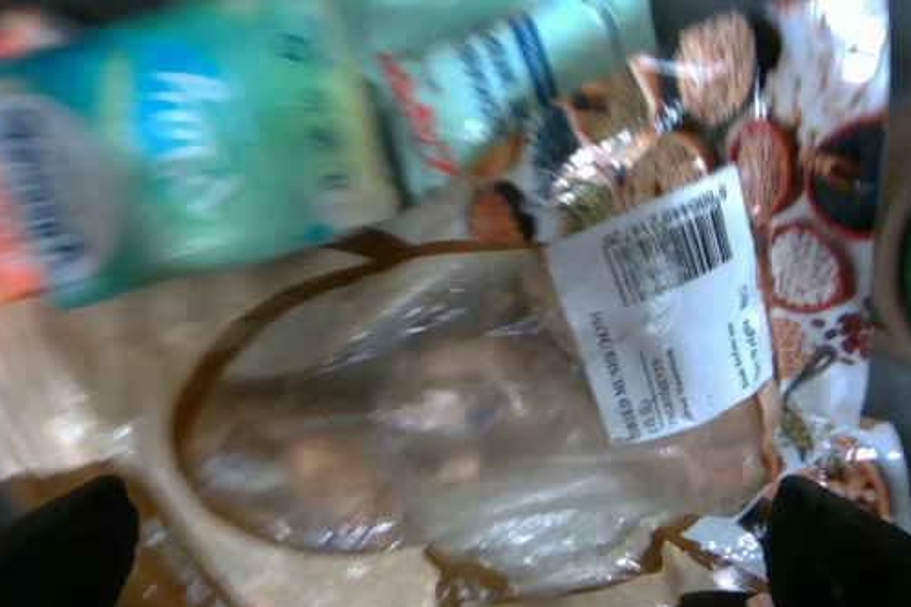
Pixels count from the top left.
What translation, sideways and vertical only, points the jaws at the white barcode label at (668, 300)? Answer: 4.9 centimeters to the right, 2.1 centimeters up
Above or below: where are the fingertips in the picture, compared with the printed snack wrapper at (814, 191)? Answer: below
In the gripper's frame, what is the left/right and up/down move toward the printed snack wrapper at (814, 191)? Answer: 7.6 centimeters to the right, 4.1 centimeters up
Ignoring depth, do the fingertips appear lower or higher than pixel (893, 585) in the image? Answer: higher
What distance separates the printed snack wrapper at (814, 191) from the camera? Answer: 11.3 centimeters
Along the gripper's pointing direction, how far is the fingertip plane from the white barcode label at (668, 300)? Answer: 3.5 centimeters
